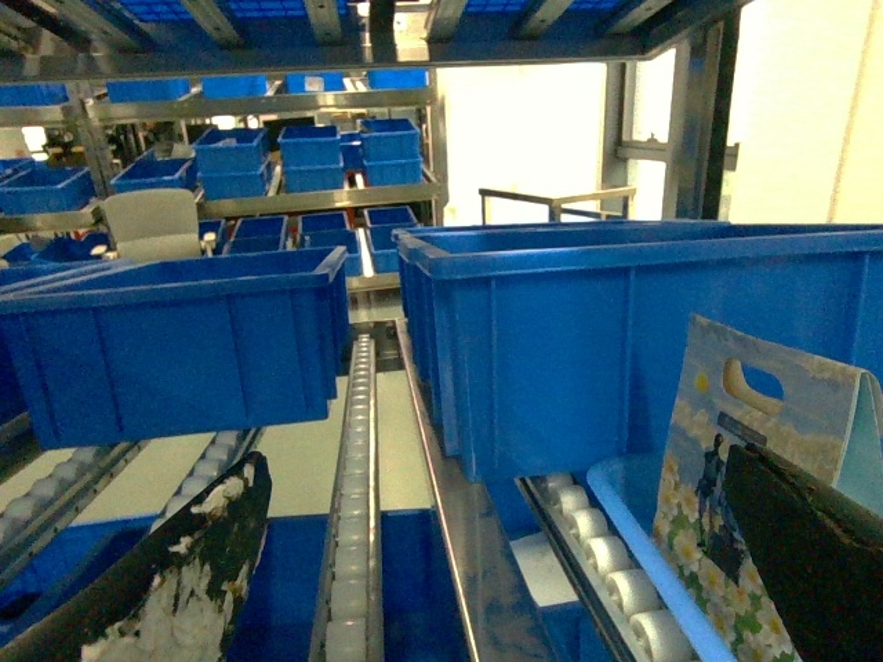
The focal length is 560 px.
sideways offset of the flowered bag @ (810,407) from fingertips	13.9 centimetres right.
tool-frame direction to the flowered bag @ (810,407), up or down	Down.
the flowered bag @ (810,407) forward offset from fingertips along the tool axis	10.6 centimetres.
